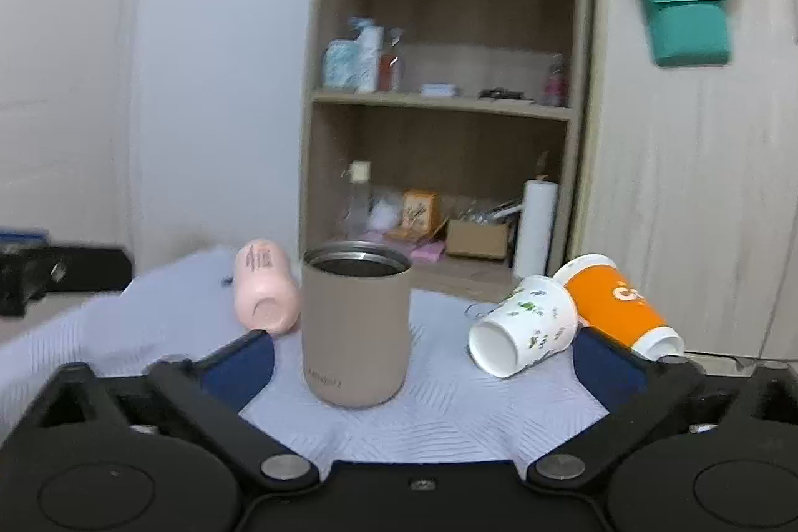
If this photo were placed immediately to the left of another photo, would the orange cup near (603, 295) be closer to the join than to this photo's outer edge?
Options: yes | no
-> yes
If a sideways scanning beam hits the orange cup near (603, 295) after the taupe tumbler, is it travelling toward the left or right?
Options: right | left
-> right
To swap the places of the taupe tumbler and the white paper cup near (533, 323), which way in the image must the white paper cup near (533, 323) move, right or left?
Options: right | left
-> left
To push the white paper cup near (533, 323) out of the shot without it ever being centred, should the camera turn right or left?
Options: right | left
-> left
